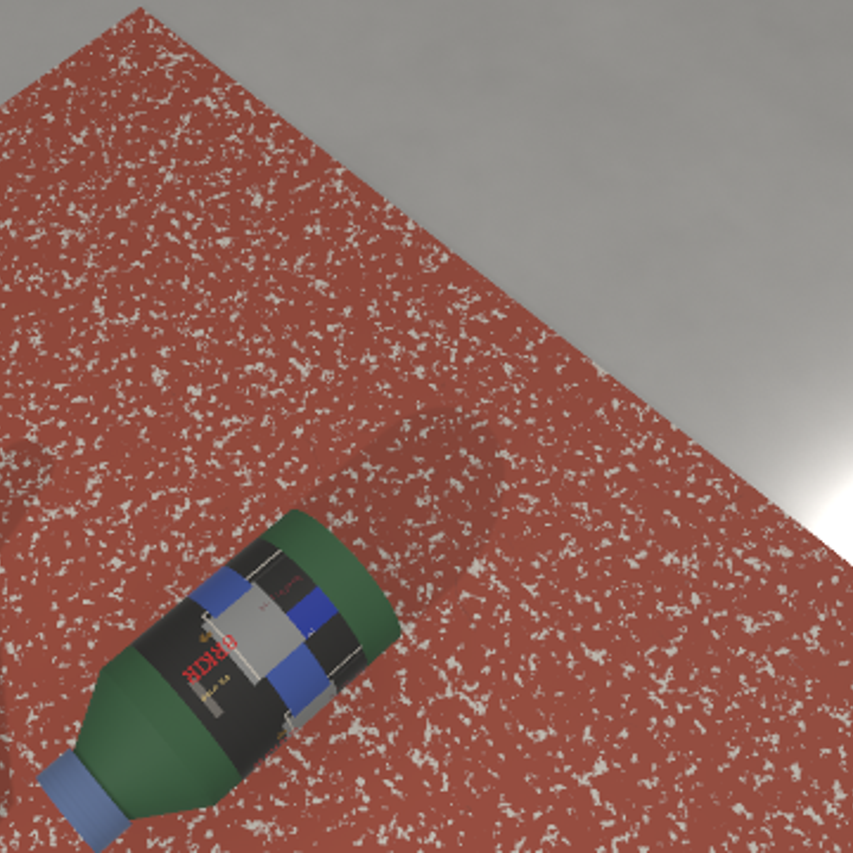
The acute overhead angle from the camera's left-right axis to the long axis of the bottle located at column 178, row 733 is 45 degrees.
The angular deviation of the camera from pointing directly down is 27 degrees.
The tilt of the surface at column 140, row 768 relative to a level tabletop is 40 degrees.
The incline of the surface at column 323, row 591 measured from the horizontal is 14 degrees.
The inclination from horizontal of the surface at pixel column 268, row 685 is 37 degrees.
